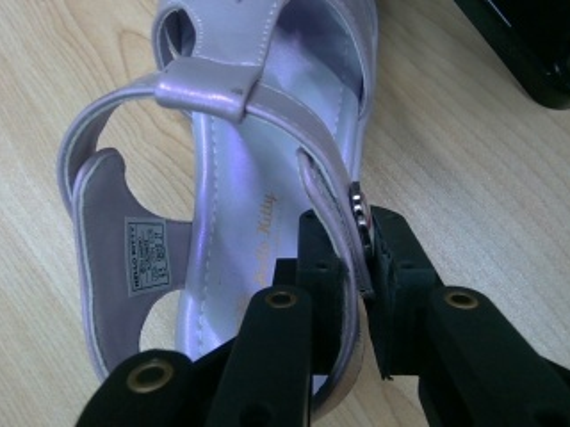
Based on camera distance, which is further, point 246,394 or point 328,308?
point 328,308

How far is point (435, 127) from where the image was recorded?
13.8 centimetres

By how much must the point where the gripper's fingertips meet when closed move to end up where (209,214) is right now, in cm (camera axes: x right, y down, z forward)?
(-4.1, -0.6, 1.0)

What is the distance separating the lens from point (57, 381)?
15.1 cm

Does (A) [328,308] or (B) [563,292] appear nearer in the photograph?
(A) [328,308]

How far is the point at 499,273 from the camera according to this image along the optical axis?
0.130 metres

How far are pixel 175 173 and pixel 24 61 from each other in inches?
3.10

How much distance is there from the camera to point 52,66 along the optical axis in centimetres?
16.2

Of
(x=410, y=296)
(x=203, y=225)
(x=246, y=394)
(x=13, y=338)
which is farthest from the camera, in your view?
(x=13, y=338)

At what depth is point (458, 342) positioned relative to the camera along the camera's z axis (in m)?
0.056

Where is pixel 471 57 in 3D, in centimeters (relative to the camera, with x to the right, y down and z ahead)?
(6.9, -5.8, 13.8)

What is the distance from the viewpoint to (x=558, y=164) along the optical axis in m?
0.130

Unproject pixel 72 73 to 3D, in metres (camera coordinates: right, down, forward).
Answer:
(-0.084, -0.056, 0.160)

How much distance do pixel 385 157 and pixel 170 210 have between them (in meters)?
0.083

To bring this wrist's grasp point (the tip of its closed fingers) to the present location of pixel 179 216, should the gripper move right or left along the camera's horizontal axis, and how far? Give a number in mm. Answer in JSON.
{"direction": "left", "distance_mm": 58}

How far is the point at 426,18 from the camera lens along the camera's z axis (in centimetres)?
14.1

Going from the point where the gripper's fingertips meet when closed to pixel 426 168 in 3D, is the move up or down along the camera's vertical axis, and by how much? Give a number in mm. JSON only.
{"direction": "up", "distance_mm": 23}

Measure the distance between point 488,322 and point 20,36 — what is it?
7.69 inches

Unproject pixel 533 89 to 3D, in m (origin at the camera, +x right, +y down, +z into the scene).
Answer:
(0.088, -0.044, 0.130)

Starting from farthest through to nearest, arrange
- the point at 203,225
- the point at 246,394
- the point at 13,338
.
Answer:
the point at 13,338
the point at 203,225
the point at 246,394

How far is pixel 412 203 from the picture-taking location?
13.7cm

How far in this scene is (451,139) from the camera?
136 millimetres

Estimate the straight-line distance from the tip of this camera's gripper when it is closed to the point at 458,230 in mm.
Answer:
49

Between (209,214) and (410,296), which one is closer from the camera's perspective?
(410,296)

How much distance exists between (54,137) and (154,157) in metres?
0.042

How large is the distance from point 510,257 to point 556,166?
3.7 centimetres

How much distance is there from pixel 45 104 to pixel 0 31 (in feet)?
0.119
